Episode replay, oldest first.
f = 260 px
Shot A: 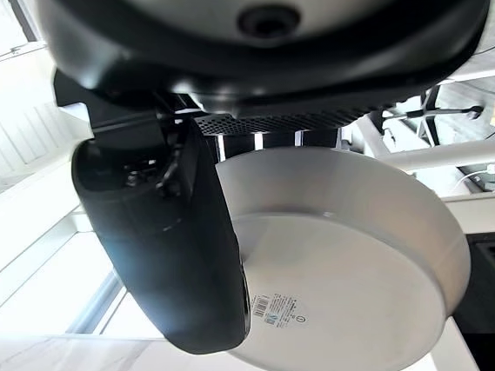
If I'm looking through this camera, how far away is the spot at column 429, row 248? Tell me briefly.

Maybe 13.5 centimetres.

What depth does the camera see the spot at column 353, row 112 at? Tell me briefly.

7.4 centimetres.

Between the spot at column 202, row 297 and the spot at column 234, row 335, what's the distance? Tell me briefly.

Estimated: 2.4 centimetres.

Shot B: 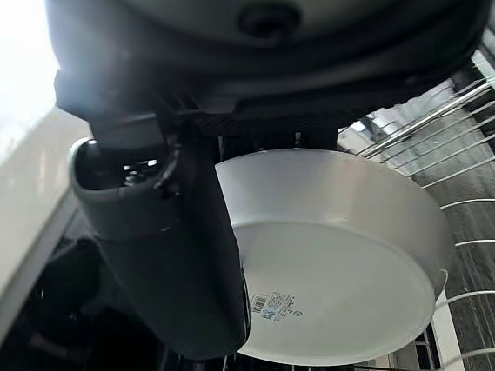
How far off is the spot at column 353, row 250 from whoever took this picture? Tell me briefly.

About 12.7 centimetres from the camera.

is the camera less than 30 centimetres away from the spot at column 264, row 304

yes

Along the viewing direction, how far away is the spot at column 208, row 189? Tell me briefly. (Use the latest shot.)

6.6 centimetres or so.

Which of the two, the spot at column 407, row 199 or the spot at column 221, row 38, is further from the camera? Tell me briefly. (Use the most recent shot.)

The farther one is the spot at column 407, row 199.

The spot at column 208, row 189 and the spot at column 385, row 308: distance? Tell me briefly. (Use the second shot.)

Approximately 14.3 centimetres.

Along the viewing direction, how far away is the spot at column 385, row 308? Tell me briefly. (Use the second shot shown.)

That's 15.3 centimetres.

